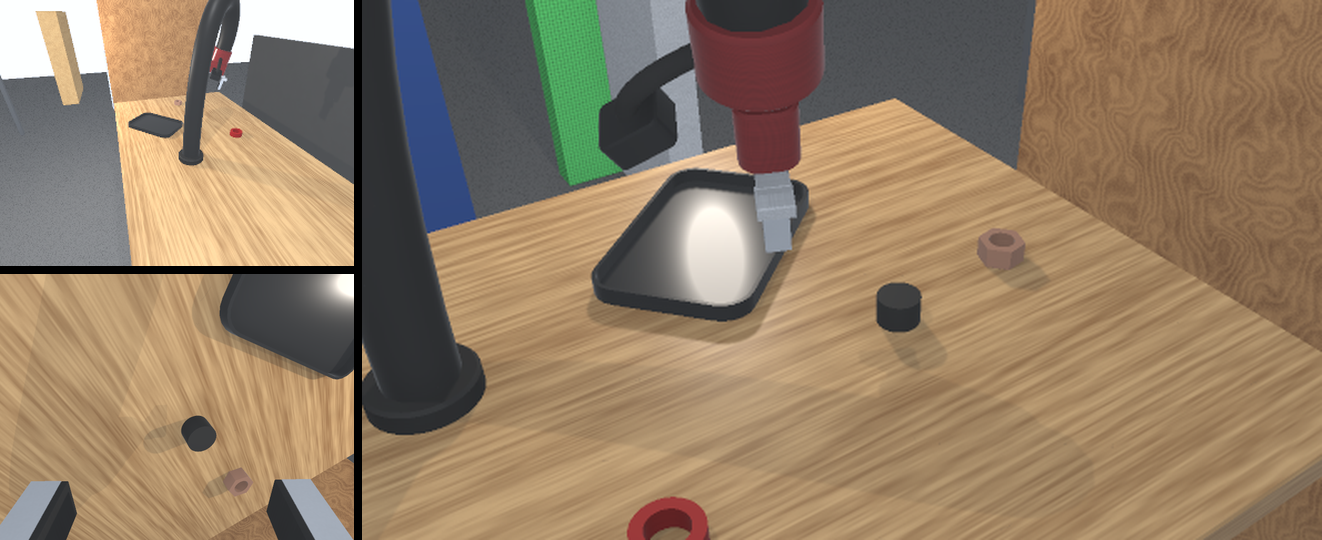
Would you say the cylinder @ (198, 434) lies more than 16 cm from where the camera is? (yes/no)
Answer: Yes
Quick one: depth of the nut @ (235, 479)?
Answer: The camera is 37.0 cm from the nut @ (235, 479).
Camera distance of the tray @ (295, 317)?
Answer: Somewhere near 28.1 cm.
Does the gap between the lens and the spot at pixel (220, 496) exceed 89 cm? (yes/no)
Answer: No
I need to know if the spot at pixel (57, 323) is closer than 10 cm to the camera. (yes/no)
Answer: No
